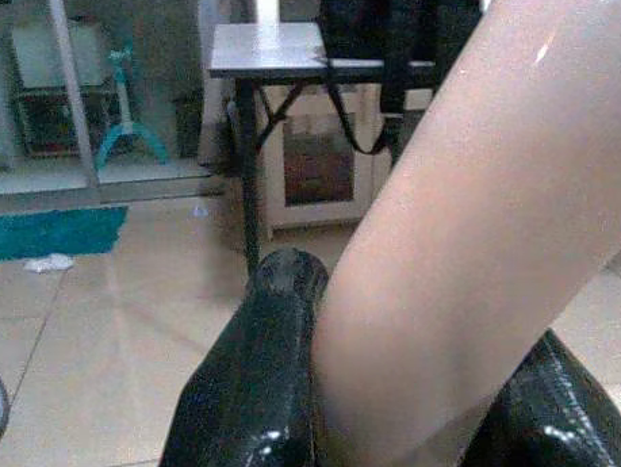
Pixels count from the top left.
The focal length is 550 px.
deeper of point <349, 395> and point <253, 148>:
Point <253, 148>
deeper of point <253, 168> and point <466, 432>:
Point <253, 168>
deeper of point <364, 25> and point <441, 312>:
Point <364, 25>
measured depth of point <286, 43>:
105.4cm
